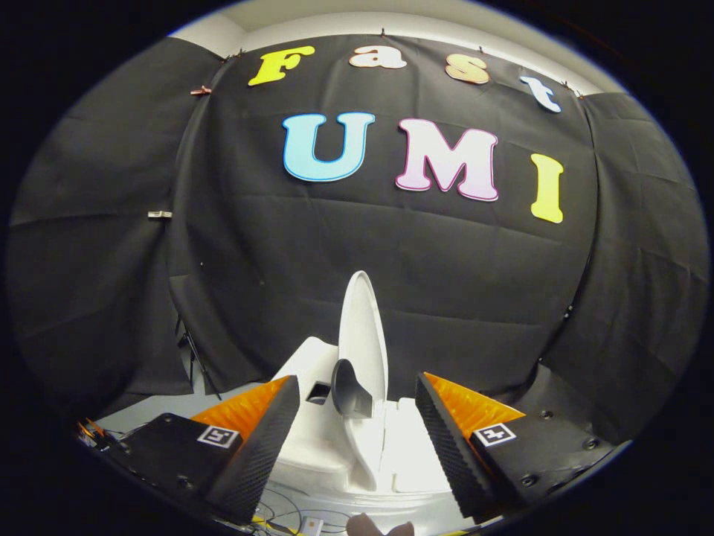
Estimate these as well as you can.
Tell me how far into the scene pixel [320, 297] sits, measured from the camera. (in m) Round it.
0.93m
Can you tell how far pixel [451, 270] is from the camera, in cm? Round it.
82cm
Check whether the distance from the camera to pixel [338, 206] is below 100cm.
Yep
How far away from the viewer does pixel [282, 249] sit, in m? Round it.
0.90m
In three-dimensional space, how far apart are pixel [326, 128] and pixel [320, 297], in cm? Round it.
76cm
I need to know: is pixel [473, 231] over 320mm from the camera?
Yep
